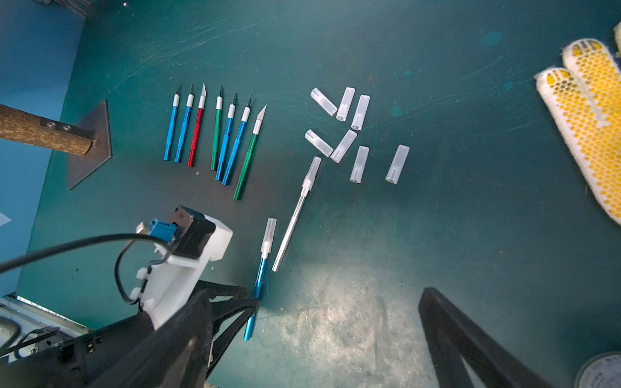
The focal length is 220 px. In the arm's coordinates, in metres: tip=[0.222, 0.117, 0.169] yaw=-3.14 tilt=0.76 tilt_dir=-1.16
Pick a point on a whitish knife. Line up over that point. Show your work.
Whitish knife: pixel (292, 221)
Spot straight below the gripper: (362, 264)
Offset right in the picture ~ -0.085 m
Offset up in the picture ~ 0.043 m
Picture right, in the arm's axes = (cos(yaw), sin(yaw)) = (cos(-3.14), sin(-3.14)) = (-1.000, -0.002)
Picture up, in the arm's axes = (-sin(yaw), cos(yaw)) = (0.002, -1.000)
Move = offset right * picture right + offset up * picture up = -0.085 * (-1.000, -0.002) + 0.043 * (0.002, -1.000) = (0.085, -0.043) m
Target = tip + move = (0.222, 0.117) + (0.085, -0.043) = (0.307, 0.074) m
Distance to move = sqrt(0.085**2 + (-0.043)**2) = 0.095 m
Lined up already (within 0.02 m)? 0.095 >= 0.02, so no
